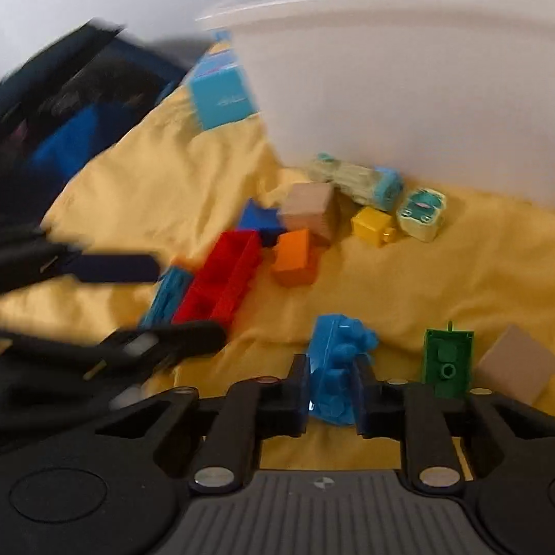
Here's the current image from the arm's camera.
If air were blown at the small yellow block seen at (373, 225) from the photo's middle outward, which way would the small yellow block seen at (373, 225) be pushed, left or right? right
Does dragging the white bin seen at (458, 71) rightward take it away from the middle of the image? yes
